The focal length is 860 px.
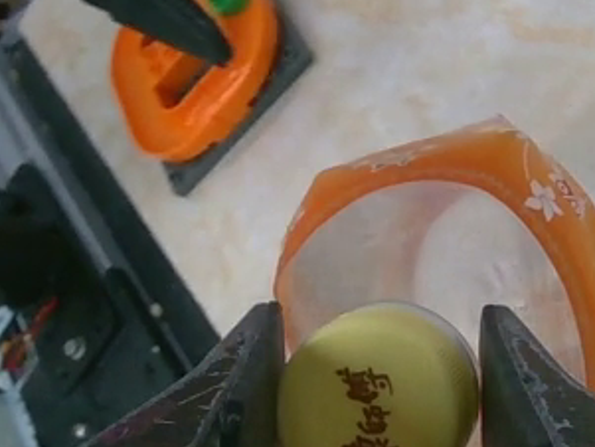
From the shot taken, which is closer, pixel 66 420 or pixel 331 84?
pixel 331 84

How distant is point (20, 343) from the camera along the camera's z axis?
25.11 inches

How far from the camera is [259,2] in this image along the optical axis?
532 mm

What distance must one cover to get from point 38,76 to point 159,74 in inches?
8.31

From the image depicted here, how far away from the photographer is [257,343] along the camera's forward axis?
4.88 inches

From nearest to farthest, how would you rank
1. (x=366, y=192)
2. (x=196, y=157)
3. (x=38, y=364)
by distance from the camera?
(x=366, y=192), (x=196, y=157), (x=38, y=364)

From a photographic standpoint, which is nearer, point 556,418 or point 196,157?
point 556,418

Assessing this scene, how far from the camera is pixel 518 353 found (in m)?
0.115

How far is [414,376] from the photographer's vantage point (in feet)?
0.407

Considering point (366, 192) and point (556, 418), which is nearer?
point (556, 418)

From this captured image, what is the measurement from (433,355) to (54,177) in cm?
58.9

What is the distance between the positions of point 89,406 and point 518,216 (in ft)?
1.476

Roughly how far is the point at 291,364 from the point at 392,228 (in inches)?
2.18

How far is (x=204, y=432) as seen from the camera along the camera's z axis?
0.092 m

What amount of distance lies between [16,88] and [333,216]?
2.093 feet

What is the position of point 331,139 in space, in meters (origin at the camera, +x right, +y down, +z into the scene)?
(0.021, -0.049, 0.496)

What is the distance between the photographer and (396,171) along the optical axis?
0.600 ft

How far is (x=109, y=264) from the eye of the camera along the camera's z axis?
23.72 inches

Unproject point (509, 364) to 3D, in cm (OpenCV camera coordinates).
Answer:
(2.8, 1.9, 11.1)

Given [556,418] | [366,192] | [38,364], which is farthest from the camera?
[38,364]

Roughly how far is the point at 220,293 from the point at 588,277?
0.370 m

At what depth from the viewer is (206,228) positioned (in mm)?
549

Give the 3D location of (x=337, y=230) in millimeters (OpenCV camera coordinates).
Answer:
(9, 1, 182)
